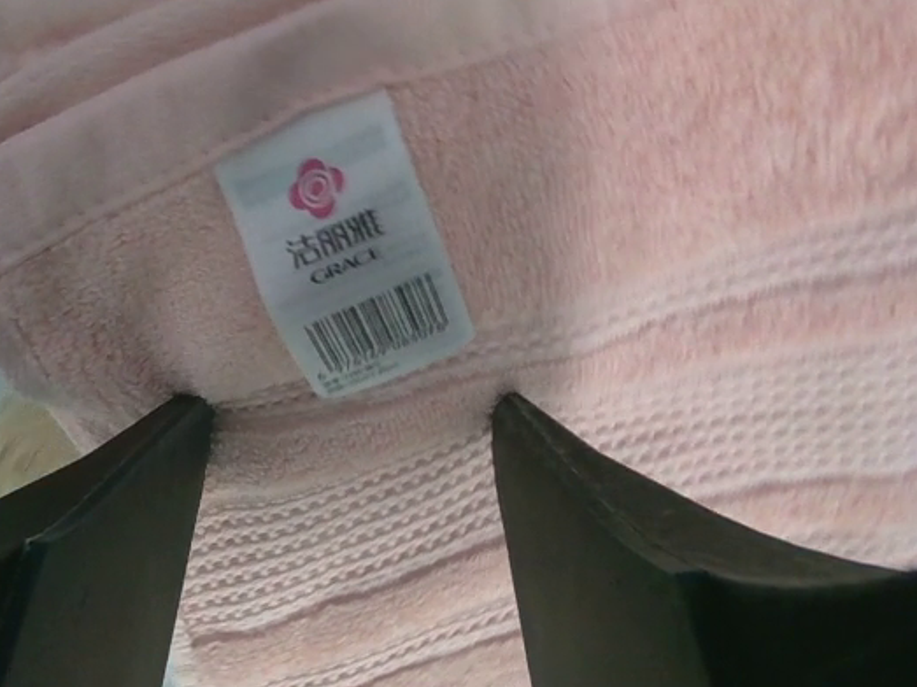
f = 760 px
Question: How wide should I open the fingers to get around the white tag?
Answer: Probably around 3.3cm.

Question: Need depth of the pink towel at (682, 74) from the camera.
Answer: 13.7cm or so.

Question: please estimate depth for the white tag
Answer: Approximately 13.3cm.

